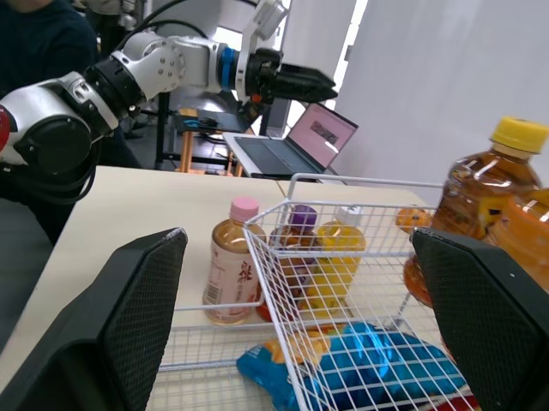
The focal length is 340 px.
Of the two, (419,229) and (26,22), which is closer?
(419,229)

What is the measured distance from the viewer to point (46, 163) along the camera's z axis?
0.292m

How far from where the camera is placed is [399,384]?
0.272 m

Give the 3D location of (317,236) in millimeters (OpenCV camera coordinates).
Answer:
(47, 33, 380)

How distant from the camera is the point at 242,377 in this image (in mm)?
341

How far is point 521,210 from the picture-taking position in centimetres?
18.8

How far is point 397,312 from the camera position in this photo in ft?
1.531

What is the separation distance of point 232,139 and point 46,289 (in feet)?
3.145

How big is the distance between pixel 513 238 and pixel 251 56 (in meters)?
0.304

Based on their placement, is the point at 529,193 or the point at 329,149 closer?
the point at 529,193

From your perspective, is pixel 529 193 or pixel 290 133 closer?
pixel 529 193

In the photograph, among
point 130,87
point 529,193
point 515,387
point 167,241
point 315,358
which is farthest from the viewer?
point 130,87

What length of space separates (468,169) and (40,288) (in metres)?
0.451

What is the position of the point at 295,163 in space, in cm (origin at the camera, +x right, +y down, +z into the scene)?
(6.6, -15.7, 118.0)

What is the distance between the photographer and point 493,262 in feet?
0.234

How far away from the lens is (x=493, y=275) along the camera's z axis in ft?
0.223

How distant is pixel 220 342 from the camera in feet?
1.228

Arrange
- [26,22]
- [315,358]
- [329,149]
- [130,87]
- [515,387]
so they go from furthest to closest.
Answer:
1. [329,149]
2. [26,22]
3. [130,87]
4. [315,358]
5. [515,387]

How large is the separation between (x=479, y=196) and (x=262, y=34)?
0.274 m

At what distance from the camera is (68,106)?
0.309 metres

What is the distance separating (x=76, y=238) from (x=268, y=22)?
0.381m

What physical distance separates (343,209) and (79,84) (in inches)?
11.92

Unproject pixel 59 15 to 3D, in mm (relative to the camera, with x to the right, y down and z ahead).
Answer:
(-555, -492, 848)
